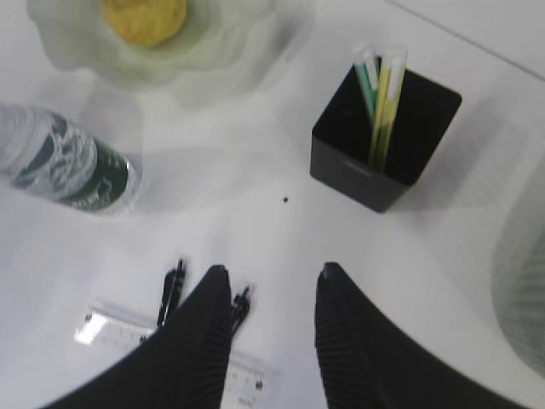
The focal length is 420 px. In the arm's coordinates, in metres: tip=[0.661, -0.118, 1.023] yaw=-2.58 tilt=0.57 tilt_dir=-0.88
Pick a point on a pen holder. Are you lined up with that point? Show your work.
Pen holder: at (352, 170)
Going straight down, the gripper lands at: (288, 256)
Gap right in the picture ≈ 0.047 m
Gap up in the picture ≈ 0.060 m
Picture right, in the arm's axes = (cos(yaw), sin(yaw)) = (cos(-2.58), sin(-2.58)) = (-0.846, -0.533)
Picture up, in the arm's axes = (-sin(yaw), cos(yaw)) = (0.533, -0.846)
Move = gap right * picture right + gap up * picture up = 0.047 * (-0.846, -0.533) + 0.060 * (0.533, -0.846) = (-0.008, -0.076) m
New position = tip + move = (0.661, -0.118) + (-0.008, -0.076) = (0.653, -0.194) m
Length of the move = sqrt((-0.008)^2 + (-0.076)^2) = 0.076 m
Lined up (within 0.02 m)? 0.076 >= 0.02, so no
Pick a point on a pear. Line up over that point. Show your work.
Pear: at (145, 19)
Going straight down, the gripper lands at: (288, 256)
Gap right in the picture ≈ -0.123 m
Gap up in the picture ≈ 0.210 m
Picture right, in the arm's axes = (cos(yaw), sin(yaw)) = (cos(-2.58), sin(-2.58)) = (-0.846, -0.533)
Picture up, in the arm's axes = (-sin(yaw), cos(yaw)) = (0.533, -0.846)
Move = gap right * picture right + gap up * picture up = -0.123 * (-0.846, -0.533) + 0.210 * (0.533, -0.846) = (0.216, -0.112) m
New position = tip + move = (0.661, -0.118) + (0.216, -0.112) = (0.877, -0.230) m
Length of the move = sqrt(0.216^2 + (-0.112)^2) = 0.243 m
Lined up before the move (within 0.02 m)? 0.243 >= 0.02, so no
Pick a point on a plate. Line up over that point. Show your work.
Plate: at (230, 51)
Going straight down, the gripper lands at: (288, 256)
Gap right in the picture ≈ -0.054 m
Gap up in the picture ≈ 0.198 m
Picture right, in the arm's axes = (cos(yaw), sin(yaw)) = (cos(-2.58), sin(-2.58)) = (-0.846, -0.533)
Picture up, in the arm's axes = (-sin(yaw), cos(yaw)) = (0.533, -0.846)
Move = gap right * picture right + gap up * picture up = -0.054 * (-0.846, -0.533) + 0.198 * (0.533, -0.846) = (0.151, -0.139) m
New position = tip + move = (0.661, -0.118) + (0.151, -0.139) = (0.812, -0.257) m
Length of the move = sqrt(0.151^2 + (-0.139)^2) = 0.205 m
Lined up before the move (within 0.02 m)? 0.205 >= 0.02, so no
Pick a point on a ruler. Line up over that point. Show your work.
Ruler: at (106, 328)
Going straight down, the gripper lands at: (288, 256)
Gap right in the picture ≈ -0.153 m
Gap up in the picture ≈ -0.057 m
Picture right, in the arm's axes = (cos(yaw), sin(yaw)) = (cos(-2.58), sin(-2.58)) = (-0.846, -0.533)
Picture up, in the arm's axes = (-sin(yaw), cos(yaw)) = (0.533, -0.846)
Move = gap right * picture right + gap up * picture up = -0.153 * (-0.846, -0.533) + (-0.057) * (0.533, -0.846) = (0.099, 0.130) m
New position = tip + move = (0.661, -0.118) + (0.099, 0.130) = (0.760, 0.012) m
Length of the move = sqrt(0.099^2 + 0.130^2) = 0.163 m
Lined up before the move (within 0.02 m)? 0.163 >= 0.02, so no
